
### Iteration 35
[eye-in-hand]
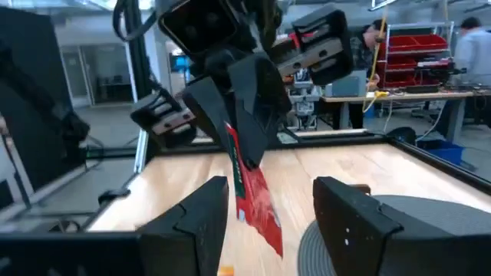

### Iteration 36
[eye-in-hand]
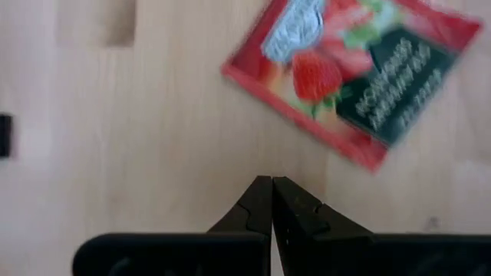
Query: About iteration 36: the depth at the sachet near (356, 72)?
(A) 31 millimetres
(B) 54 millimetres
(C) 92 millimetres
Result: (C) 92 millimetres
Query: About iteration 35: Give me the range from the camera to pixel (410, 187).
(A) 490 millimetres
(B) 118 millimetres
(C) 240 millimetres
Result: (A) 490 millimetres
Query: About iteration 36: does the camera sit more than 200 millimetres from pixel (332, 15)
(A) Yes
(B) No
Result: (B) No
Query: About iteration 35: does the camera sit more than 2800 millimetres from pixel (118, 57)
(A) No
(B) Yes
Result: (B) Yes
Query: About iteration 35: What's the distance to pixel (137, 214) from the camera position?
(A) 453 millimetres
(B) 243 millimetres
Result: (A) 453 millimetres
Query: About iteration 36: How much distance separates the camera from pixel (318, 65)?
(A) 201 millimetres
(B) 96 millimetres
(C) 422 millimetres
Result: (B) 96 millimetres
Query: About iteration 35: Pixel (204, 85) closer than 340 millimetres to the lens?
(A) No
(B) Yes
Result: (B) Yes
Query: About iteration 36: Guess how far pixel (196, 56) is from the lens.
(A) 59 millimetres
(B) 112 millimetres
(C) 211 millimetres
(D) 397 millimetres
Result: (B) 112 millimetres
